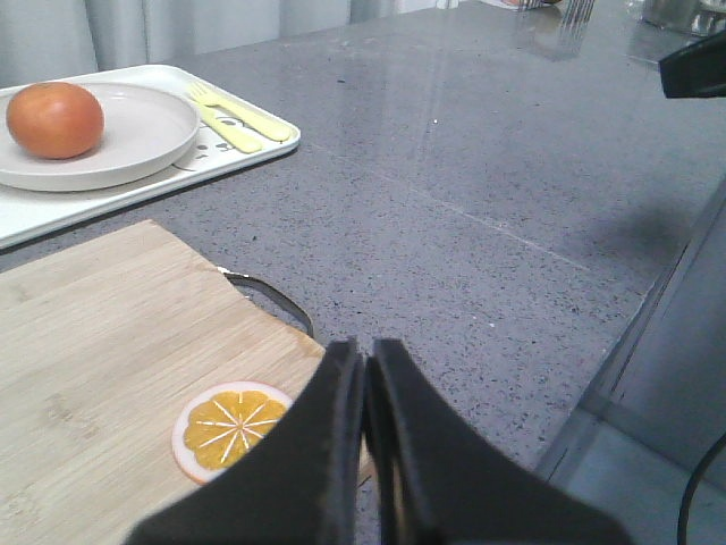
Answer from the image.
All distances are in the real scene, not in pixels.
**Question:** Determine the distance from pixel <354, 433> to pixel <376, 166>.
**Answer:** ~45.0 cm.

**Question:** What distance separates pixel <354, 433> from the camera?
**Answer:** ~9.7 cm.

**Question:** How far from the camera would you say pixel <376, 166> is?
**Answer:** ~53.3 cm.

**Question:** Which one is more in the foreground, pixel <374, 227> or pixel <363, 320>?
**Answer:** Pixel <363, 320>.

